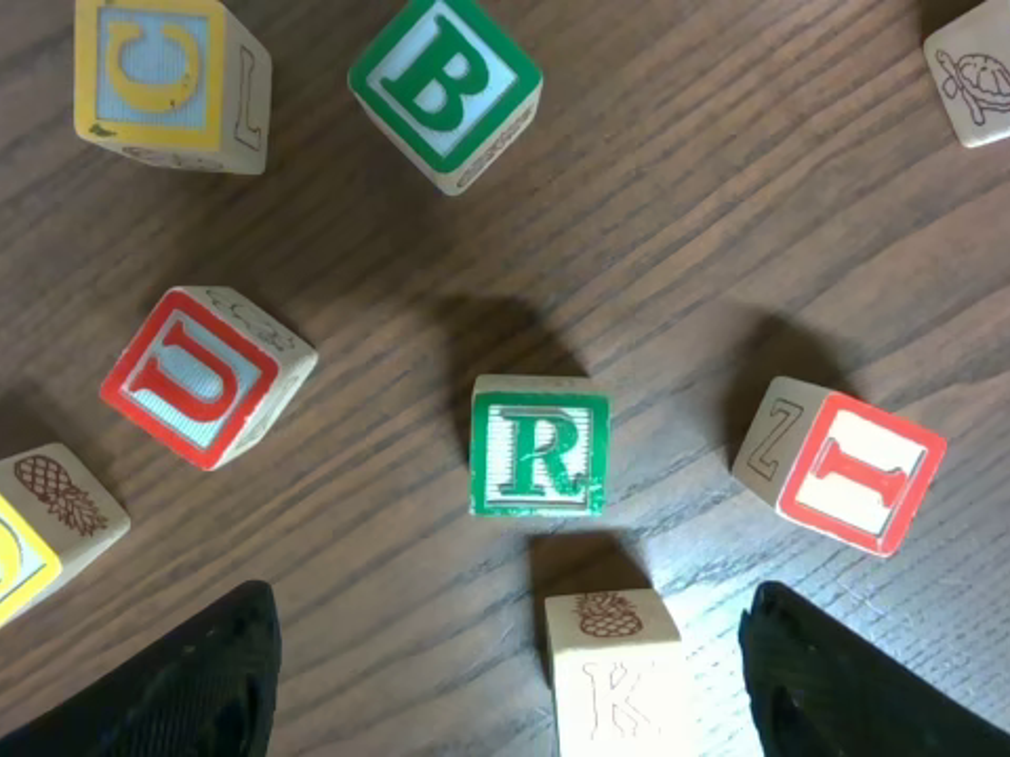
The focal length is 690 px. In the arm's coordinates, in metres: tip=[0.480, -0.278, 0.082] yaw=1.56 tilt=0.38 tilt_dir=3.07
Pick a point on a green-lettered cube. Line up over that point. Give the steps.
Green-lettered cube: at (539, 417)
Spot straight below the gripper: (494, 513)
Offset right in the image ~ 0.010 m
Offset up in the image ~ 0.021 m
Image right, in the arm's axes = (cos(yaw), sin(yaw)) = (cos(1.56), sin(1.56)) = (0.011, 1.000)
Image up, in the arm's axes = (-sin(yaw), cos(yaw)) = (-1.000, 0.011)
Move = offset right * image right + offset up * image up = 0.010 * (0.011, 1.000) + 0.021 * (-1.000, 0.011) = (-0.021, 0.010) m
Target = tip + move = (0.480, -0.278) + (-0.021, 0.010) = (0.459, -0.268) m
Length of the move = sqrt((-0.021)**2 + 0.010**2) = 0.023 m
Lined up before the move (within 0.02 m)? 0.023 >= 0.02, so no
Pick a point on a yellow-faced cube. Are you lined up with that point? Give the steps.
Yellow-faced cube: at (171, 59)
Spot straight below the gripper: (494, 513)
Offset right in the image ~ -0.066 m
Offset up in the image ~ 0.093 m
Image right, in the arm's axes = (cos(yaw), sin(yaw)) = (cos(1.56), sin(1.56)) = (0.011, 1.000)
Image up, in the arm's axes = (-sin(yaw), cos(yaw)) = (-1.000, 0.011)
Move = offset right * image right + offset up * image up = -0.066 * (0.011, 1.000) + 0.093 * (-1.000, 0.011) = (-0.094, -0.065) m
Target = tip + move = (0.480, -0.278) + (-0.094, -0.065) = (0.386, -0.343) m
Length of the move = sqrt((-0.094)**2 + (-0.065)**2) = 0.114 m
Lined up (within 0.02 m)? 0.114 >= 0.02, so no
